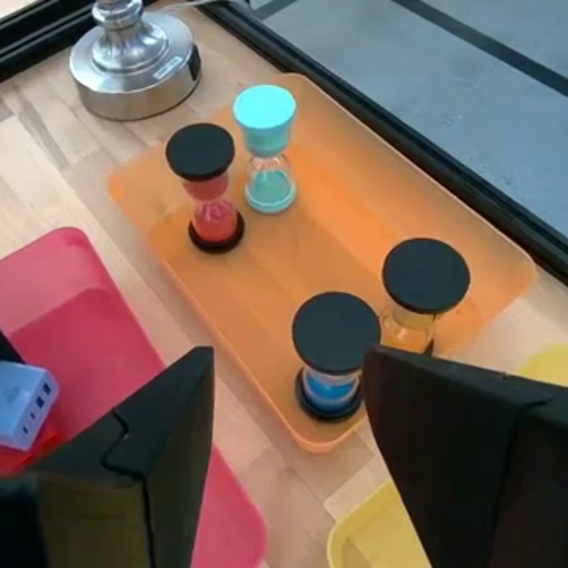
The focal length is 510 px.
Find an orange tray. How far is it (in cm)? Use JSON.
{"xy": [310, 251], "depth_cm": 41.5}
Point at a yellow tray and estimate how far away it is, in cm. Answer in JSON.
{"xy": [373, 541], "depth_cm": 30.8}
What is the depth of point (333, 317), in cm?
27.5
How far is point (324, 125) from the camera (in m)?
0.462
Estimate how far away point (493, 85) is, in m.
1.640
